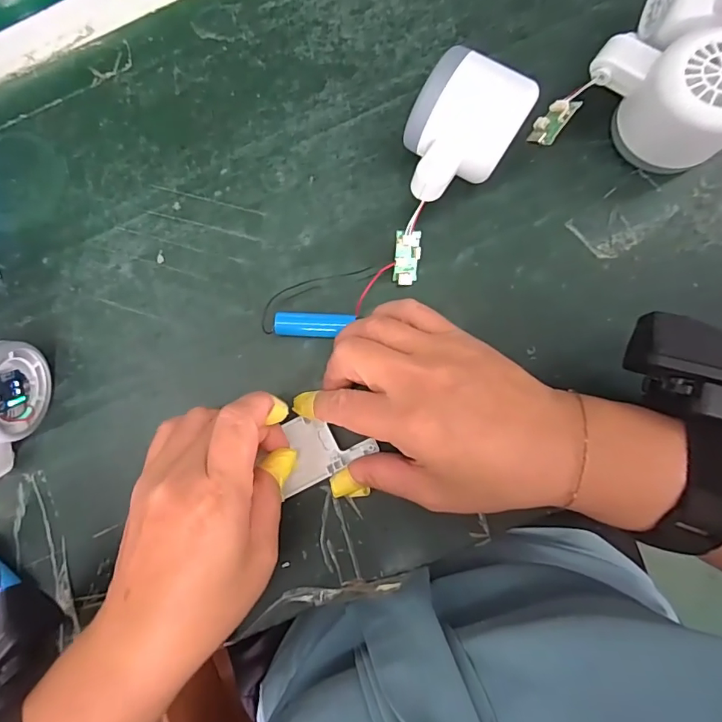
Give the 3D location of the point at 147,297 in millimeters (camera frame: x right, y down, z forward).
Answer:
(-142, -43, 291)

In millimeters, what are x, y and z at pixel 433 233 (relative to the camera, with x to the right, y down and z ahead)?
(44, -82, 294)

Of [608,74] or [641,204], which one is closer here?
[608,74]

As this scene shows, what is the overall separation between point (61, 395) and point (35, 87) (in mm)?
221

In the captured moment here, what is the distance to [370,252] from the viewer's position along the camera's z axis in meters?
0.29

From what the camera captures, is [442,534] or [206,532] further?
[442,534]

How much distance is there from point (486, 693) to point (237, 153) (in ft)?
1.10

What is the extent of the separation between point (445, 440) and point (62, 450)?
0.791ft

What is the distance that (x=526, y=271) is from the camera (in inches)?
11.43

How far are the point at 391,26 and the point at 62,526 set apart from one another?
39.1 centimetres

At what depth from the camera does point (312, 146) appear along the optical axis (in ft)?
0.97

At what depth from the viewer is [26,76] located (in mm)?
292

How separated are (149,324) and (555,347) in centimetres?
25.1

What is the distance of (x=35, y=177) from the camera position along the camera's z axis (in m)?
0.29

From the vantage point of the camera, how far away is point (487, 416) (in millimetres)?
224

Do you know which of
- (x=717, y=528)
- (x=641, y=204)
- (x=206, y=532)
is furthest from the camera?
(x=641, y=204)

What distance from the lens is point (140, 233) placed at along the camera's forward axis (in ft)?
0.96

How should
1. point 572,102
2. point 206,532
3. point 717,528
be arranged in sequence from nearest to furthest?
point 206,532 < point 717,528 < point 572,102

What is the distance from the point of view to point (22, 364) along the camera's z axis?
0.27m

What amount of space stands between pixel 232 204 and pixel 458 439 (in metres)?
0.20

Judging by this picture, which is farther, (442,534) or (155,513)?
(442,534)

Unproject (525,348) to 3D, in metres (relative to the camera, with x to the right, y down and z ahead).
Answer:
(0.094, -0.010, 0.289)

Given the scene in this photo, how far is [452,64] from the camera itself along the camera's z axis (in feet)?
0.79
